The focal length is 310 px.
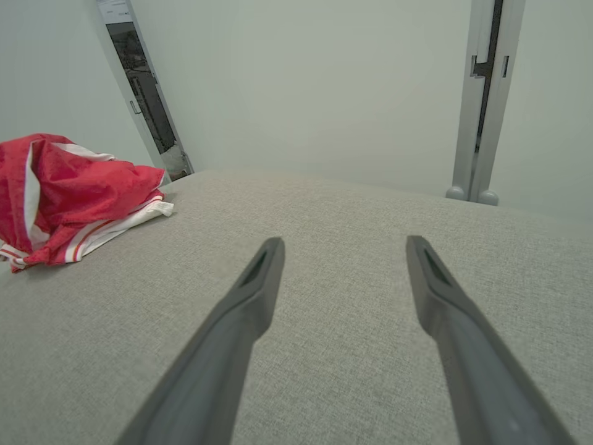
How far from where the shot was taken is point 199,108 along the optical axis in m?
1.010

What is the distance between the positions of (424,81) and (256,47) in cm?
43.0

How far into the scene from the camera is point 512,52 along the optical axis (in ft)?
1.527

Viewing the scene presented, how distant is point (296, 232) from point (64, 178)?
11.77 inches

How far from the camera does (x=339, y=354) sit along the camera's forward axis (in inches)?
8.49

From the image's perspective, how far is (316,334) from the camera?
0.234 metres

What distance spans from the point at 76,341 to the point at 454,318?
33.1 cm

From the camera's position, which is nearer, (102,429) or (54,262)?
(102,429)

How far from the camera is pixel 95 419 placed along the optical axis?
0.226 meters

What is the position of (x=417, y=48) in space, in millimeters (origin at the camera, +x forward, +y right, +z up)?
(553, 230, 332)

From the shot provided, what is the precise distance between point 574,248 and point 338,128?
0.575 meters

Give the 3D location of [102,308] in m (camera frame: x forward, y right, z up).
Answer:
(0.316, -0.188, -0.084)

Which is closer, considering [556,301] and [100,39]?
[556,301]

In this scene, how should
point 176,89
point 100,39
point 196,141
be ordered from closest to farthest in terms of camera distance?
point 100,39 < point 176,89 < point 196,141

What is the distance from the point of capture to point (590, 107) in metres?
0.433

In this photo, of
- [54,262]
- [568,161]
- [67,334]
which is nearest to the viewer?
[67,334]

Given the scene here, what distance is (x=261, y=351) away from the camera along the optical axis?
0.233 metres

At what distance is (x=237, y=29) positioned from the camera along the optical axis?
30.45 inches

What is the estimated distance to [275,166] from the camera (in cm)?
94.4

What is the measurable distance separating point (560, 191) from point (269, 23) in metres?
0.720

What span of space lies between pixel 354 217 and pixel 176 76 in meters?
0.900

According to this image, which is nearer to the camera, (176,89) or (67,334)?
(67,334)

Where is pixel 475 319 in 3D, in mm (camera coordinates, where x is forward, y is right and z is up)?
(68, 43, -23)
